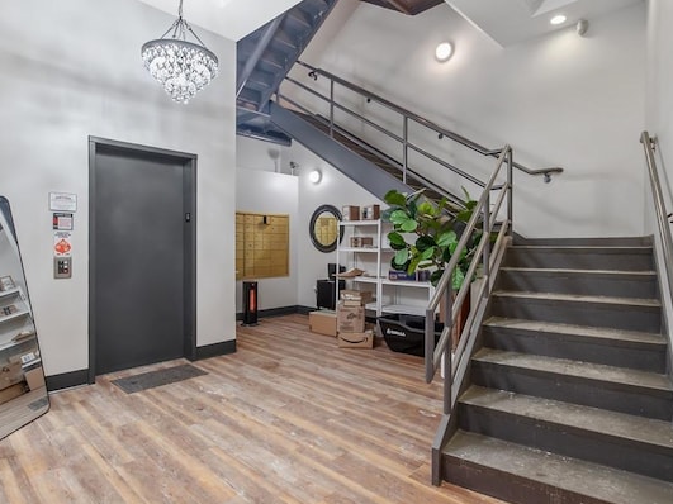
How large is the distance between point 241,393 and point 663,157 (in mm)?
3582

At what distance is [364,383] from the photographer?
3746mm

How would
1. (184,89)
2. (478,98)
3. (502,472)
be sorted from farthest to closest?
(478,98)
(184,89)
(502,472)

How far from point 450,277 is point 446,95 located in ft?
13.0

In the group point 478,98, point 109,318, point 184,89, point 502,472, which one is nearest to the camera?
point 502,472

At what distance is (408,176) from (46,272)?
421cm

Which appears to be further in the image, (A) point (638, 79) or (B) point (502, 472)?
(A) point (638, 79)

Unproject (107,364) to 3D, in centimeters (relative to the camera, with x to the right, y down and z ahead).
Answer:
(-224, 110, 380)

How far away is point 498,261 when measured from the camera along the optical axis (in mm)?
3242

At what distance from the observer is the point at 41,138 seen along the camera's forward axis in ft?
10.6

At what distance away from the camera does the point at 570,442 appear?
6.98ft

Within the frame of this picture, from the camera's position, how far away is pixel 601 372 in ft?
7.81

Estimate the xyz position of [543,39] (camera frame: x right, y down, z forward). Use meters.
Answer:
(2.37, -2.44, 4.61)

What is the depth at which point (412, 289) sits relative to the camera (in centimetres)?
583

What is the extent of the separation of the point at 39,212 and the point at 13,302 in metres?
0.76

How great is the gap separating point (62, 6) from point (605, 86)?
17.3ft

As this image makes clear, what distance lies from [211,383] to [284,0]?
12.2 feet

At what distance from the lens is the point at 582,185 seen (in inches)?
172

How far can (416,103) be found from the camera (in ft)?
18.7

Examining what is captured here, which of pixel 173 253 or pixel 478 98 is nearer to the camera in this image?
pixel 173 253

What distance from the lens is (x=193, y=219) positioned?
4283mm

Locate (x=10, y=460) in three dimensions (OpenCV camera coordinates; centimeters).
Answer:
(-195, 125, 231)
